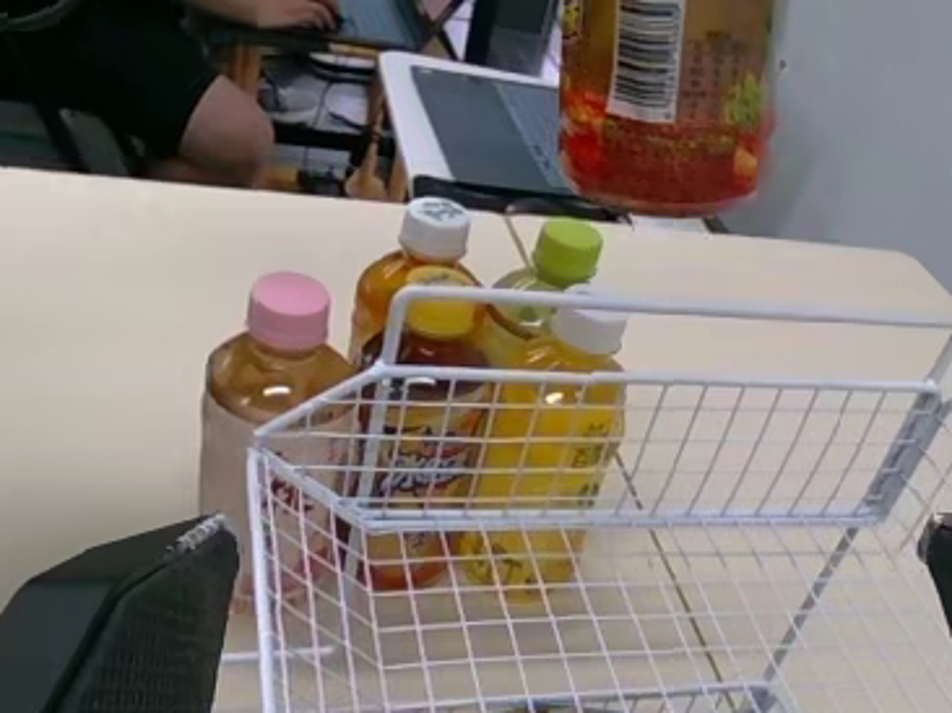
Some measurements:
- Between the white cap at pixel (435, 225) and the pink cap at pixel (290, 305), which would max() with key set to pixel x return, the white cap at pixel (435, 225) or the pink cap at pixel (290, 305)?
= the white cap
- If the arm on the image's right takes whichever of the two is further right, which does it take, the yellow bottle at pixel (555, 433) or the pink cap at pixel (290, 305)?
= the yellow bottle
